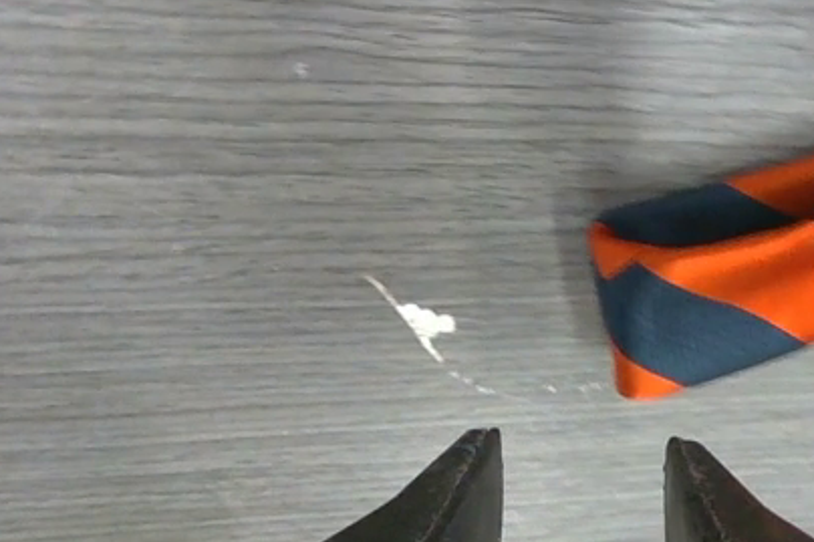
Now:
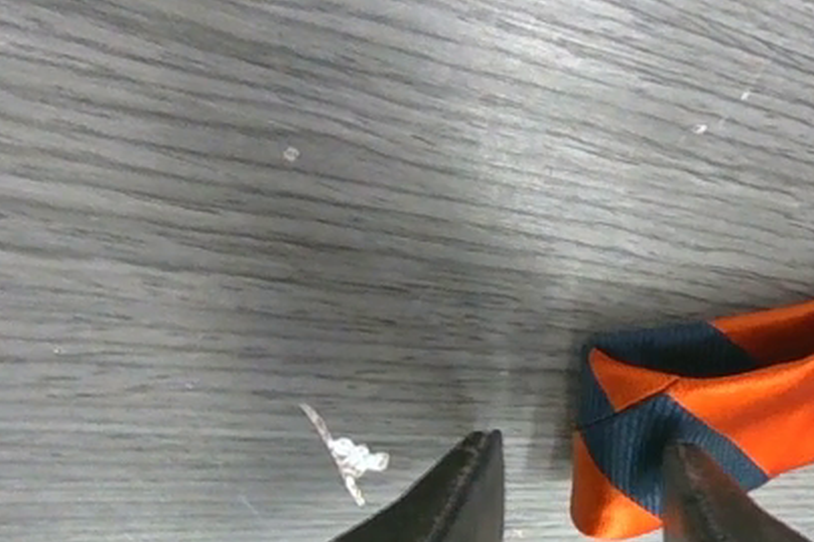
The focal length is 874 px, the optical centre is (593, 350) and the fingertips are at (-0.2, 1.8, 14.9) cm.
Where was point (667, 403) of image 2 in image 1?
[666, 286]
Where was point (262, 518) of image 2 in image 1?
[361, 375]
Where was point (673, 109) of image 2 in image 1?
out of view
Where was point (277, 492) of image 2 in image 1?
[366, 353]
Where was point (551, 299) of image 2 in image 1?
[562, 162]
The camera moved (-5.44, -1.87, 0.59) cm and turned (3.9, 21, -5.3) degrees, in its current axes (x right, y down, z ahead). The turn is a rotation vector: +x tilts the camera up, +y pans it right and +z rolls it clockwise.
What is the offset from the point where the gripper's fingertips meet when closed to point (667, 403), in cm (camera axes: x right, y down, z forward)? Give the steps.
Match in image 1: (666, 286)
Lens distortion: small
Without the rotation = (666, 286) rotated by (-3.9, -21, 5.3) degrees = (342, 337)
Disparity in x = 342 − 667 = -325 px
Pixels from centre = 342 − 593 = -251 px
Depth = (focal length × move right − pixels from centre × move ahead) ÷ disparity = (874 × (-5.44) − (-251) × 0.59) ÷ (-325) = (-4754.56 − (-148.09)) ÷ (-325) = -4606.47 ÷ (-325) = 14.2 cm
Right of the camera = (x − centre x) × depth ÷ focal length = (667 − 593) × 14.2 ÷ 874 = 1.2 cm
Down from the camera = (y − centre y) × depth ÷ focal length = (403 − 350) × 14.2 ÷ 874 = 0.9 cm
Offset = (right, down, depth) − fingertips = (1.2, 0.9, 14.2) − (-0.2, 1.8, 14.9) = (1.4, -0.9, -0.7) cm
Would the fingertips close on that exact spot? maybe
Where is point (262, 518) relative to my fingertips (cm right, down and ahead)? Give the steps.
Match in image 1: (361, 375)
Lens distortion: small
Without the rotation = (361, 375) rotated by (-3.9, -21, 5.3) degrees = (-45, 403)
Disparity in x = -45 − 262 = -307 px
Pixels from centre = -45 − 593 = -638 px
Depth = (focal length × move right − pixels from centre × move ahead) ÷ disparity = (874 × (-5.44) − (-638) × 0.59) ÷ (-307) = (-4754.56 − (-376.42)) ÷ (-307) = -4378.14 ÷ (-307) = 14.3 cm
Right of the camera = (x − centre x) × depth ÷ focal length = (262 − 593) × 14.3 ÷ 874 = -5.4 cm
Down from the camera = (y − centre y) × depth ÷ focal length = (518 − 350) × 14.3 ÷ 874 = 2.7 cm
Offset = (right, down, depth) − fingertips = (-5.4, 2.7, 14.3) − (-0.2, 1.8, 14.9) = (-5.2, 0.9, -0.6) cm
Would the fingertips close on that exact spot? no
